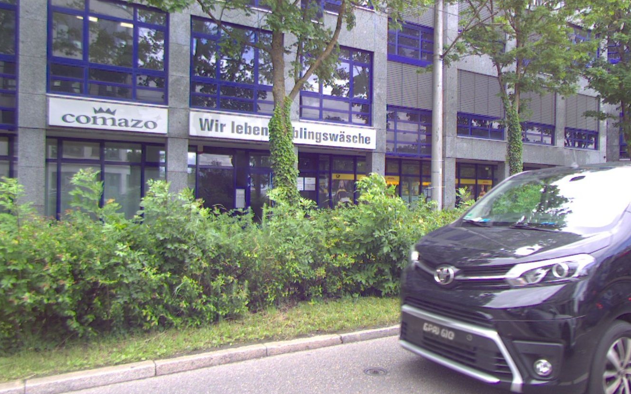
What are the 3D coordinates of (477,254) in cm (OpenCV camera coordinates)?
(154, 53, 441)

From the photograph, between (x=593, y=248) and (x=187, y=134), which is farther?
(x=187, y=134)

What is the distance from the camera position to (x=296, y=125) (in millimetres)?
16207

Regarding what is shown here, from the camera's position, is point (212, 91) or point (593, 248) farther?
point (212, 91)

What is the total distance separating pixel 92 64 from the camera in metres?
13.5

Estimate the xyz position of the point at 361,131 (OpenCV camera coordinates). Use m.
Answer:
(1.72, -2.35, 17.47)

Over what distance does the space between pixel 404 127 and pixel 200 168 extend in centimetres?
836

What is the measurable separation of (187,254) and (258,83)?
38.1ft

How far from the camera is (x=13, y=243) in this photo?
14.1ft

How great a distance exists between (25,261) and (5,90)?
430 inches

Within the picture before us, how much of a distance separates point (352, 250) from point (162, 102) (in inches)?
392

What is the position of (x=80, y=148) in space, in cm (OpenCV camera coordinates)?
(-779, -154, 1602)

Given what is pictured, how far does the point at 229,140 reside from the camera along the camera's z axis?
16841mm

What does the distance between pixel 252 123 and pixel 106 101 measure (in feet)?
14.0

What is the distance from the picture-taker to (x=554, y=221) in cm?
434

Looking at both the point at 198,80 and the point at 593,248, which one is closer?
the point at 593,248

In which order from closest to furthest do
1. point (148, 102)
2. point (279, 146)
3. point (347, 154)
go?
1. point (279, 146)
2. point (148, 102)
3. point (347, 154)

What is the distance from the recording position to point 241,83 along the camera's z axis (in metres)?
15.6

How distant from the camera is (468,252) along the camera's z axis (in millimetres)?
4483

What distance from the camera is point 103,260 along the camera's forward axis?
4.56 metres

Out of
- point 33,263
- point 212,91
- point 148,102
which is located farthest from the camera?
point 212,91

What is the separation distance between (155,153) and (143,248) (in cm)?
1286

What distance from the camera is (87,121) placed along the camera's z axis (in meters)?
13.2
